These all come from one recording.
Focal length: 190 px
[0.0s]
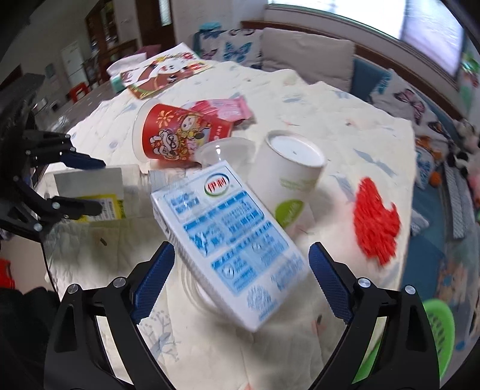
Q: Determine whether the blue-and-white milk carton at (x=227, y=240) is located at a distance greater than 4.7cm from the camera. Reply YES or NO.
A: YES
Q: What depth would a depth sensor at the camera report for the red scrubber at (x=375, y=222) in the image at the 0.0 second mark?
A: 14.4cm
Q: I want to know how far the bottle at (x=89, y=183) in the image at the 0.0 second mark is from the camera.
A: 14.1cm
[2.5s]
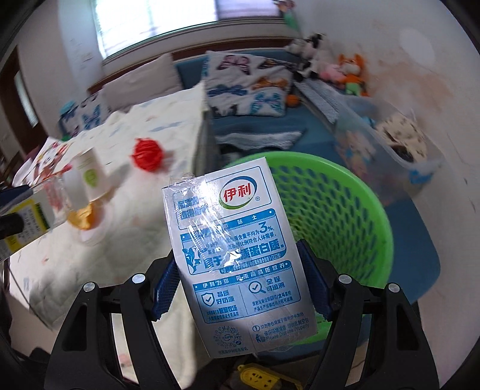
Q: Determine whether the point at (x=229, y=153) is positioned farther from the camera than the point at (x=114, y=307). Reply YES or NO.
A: YES
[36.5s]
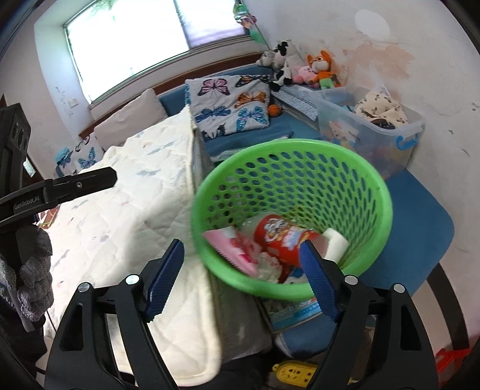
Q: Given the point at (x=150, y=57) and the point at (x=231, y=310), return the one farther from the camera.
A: The point at (x=150, y=57)
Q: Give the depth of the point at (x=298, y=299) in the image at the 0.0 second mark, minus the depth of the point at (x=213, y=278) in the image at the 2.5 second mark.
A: 6.5cm
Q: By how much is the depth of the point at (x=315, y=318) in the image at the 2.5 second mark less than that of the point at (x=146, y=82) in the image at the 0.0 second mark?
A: 34.2cm
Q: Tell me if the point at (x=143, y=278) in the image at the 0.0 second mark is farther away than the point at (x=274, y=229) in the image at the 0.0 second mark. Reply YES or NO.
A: NO
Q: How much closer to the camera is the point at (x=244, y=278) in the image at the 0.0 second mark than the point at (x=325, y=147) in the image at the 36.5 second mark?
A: 18.6cm
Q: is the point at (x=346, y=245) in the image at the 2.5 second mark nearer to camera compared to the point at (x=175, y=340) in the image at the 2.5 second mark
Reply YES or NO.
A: NO
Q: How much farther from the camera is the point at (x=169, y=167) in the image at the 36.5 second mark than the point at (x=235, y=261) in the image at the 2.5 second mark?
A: 27.9cm
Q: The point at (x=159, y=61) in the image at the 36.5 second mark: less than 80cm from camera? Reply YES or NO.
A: NO
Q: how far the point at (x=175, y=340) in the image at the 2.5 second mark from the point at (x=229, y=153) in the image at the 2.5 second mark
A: 73.9cm
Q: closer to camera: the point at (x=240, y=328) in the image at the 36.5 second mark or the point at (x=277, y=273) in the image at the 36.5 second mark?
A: The point at (x=240, y=328) in the image at the 36.5 second mark
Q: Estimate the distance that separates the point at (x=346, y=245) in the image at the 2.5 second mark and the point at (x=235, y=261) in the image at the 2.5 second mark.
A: 27.0cm
